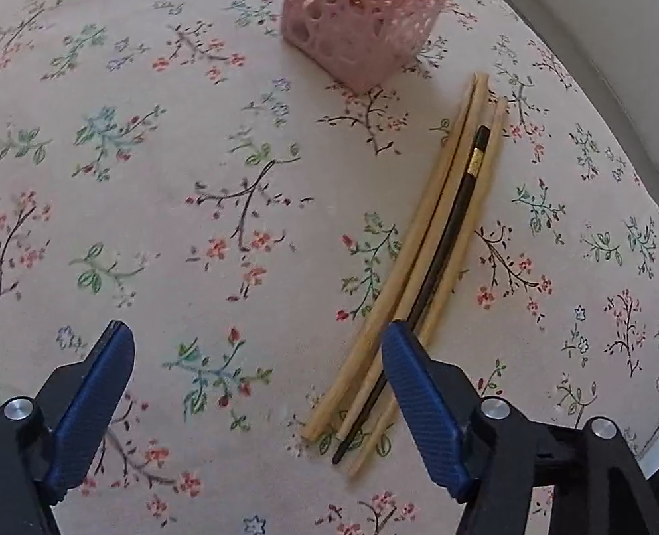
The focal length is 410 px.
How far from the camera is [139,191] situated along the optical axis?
0.561 feet

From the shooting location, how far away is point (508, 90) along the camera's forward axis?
0.25 meters

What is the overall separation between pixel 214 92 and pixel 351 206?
0.310ft

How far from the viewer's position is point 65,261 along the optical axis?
0.502 feet

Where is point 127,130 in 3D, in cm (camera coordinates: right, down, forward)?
(-10.0, -6.8, 17.8)

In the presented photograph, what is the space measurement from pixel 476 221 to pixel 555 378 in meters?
0.10

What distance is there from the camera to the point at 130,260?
16.1 centimetres

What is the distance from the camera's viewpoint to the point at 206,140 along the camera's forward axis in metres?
0.19

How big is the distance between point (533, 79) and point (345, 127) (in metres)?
0.17

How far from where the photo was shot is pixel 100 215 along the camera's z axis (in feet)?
0.54

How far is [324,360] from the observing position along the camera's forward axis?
16.8cm

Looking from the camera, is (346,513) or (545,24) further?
(545,24)

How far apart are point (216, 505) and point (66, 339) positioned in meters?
0.09

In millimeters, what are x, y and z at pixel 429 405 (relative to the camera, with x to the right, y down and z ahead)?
(24, 32, 88)

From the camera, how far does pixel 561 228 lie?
0.721 ft

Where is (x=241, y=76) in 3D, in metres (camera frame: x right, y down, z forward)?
(-0.046, -0.105, 0.203)

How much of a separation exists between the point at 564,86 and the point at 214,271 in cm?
29.8

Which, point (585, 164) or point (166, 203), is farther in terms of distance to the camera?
point (585, 164)

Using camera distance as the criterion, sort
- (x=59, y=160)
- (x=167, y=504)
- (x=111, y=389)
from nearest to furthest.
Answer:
(x=111, y=389) → (x=167, y=504) → (x=59, y=160)

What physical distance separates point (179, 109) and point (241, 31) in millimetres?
71

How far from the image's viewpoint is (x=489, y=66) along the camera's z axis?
9.91 inches

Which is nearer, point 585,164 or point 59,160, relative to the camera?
point 59,160

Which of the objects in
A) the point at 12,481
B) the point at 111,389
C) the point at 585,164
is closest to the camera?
the point at 12,481
